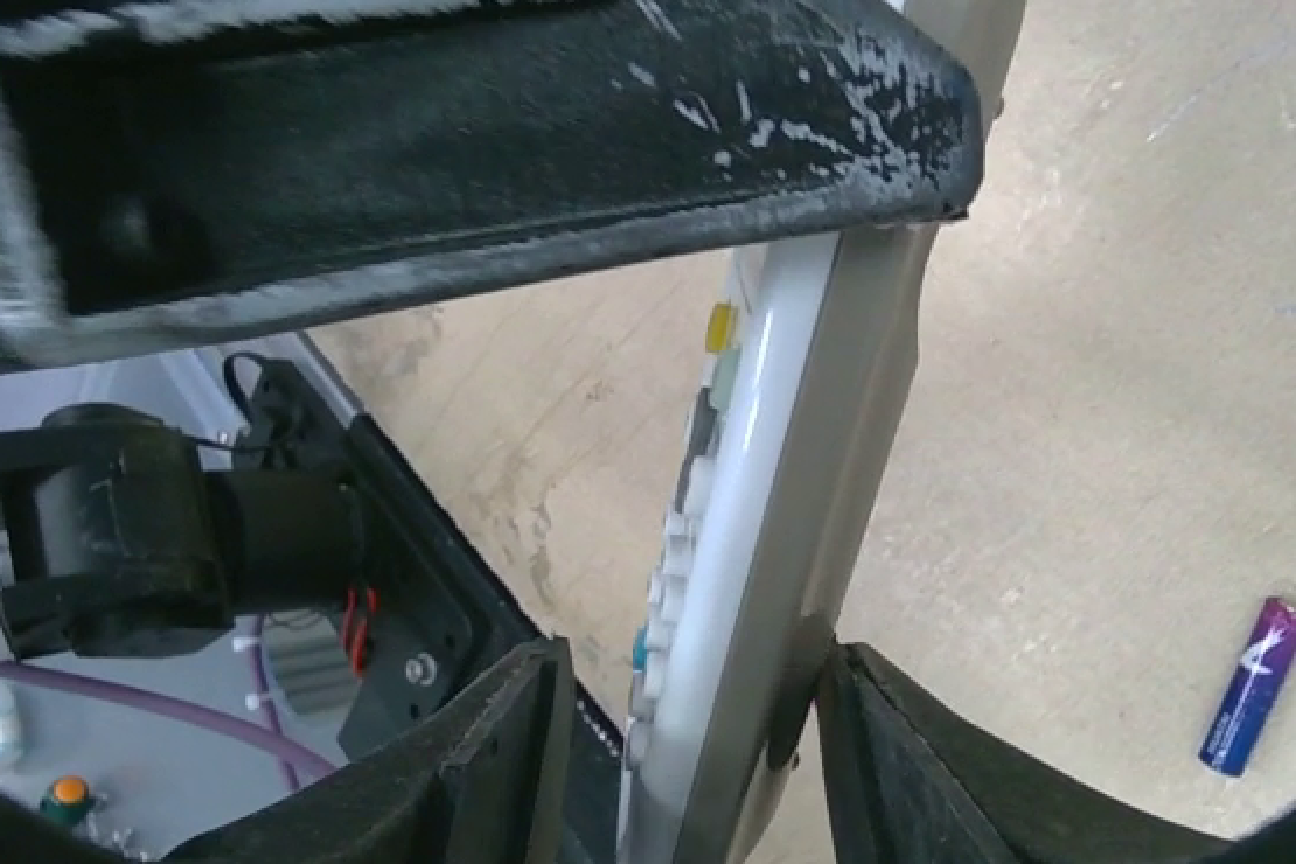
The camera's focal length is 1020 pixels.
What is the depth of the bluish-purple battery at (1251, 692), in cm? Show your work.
Actual size ≈ 4.3 cm
Edge pixels: (1217, 768), (1293, 601)
Size in pixels = sqrt((1293 - 1217)^2 + (768 - 601)^2) = 183 px
Distance = focal length * actual size / size in pixels = 1020 * 4.3 / 183 = 24.0 cm
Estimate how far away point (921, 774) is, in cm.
9.0
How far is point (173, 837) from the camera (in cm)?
57.8
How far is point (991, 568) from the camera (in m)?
0.282
